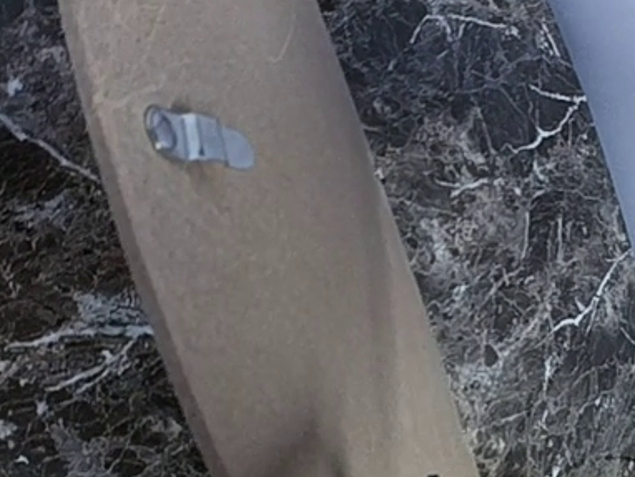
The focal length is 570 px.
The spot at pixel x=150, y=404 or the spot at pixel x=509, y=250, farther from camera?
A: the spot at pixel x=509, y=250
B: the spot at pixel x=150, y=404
A
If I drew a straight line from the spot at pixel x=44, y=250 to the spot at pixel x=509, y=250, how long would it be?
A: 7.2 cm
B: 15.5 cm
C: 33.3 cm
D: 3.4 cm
C
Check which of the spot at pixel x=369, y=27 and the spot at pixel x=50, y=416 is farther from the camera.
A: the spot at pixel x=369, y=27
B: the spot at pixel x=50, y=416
A
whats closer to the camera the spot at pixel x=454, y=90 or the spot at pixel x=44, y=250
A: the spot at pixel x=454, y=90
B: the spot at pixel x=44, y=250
B
